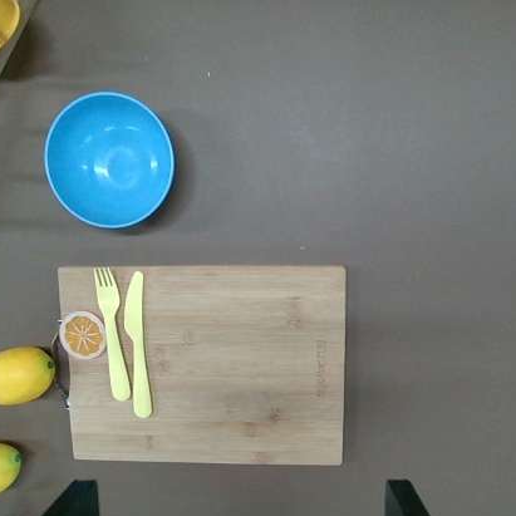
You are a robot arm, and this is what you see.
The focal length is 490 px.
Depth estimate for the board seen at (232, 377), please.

about 56.6cm

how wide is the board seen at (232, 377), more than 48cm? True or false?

false

